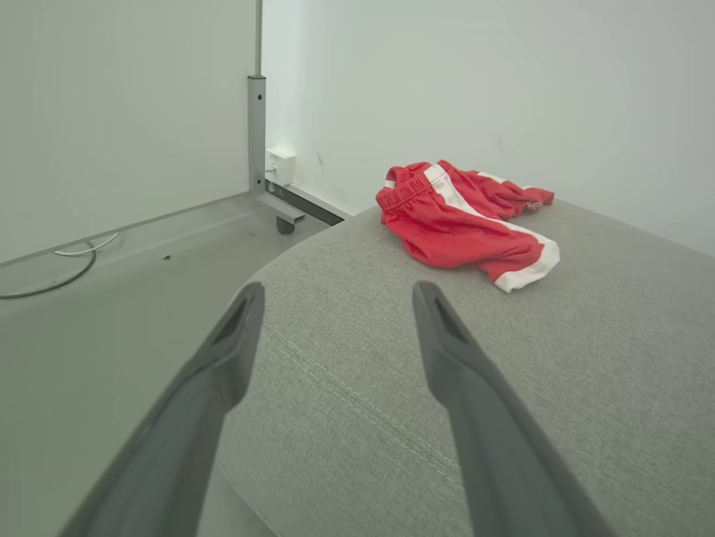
How much larger is the depth of the surface at (322, 486) than that of the surface at (471, 408)? Answer: 6.4 inches
What's the distance from my viewpoint to the surface at (607, 321)? Answer: 11.9 inches
Give me the depth of the surface at (468, 17). Answer: 28.2 inches
How far back from the lens is the surface at (341, 253)? Answer: 14.4 inches
Compute the depth of the surface at (174, 467) in camera coordinates. Answer: 2.2 inches
Let me know the depth of the surface at (524, 295). Answer: 12.6 inches
Can you estimate how far the surface at (471, 408) is from the surface at (468, 17)? Answer: 33.1 inches
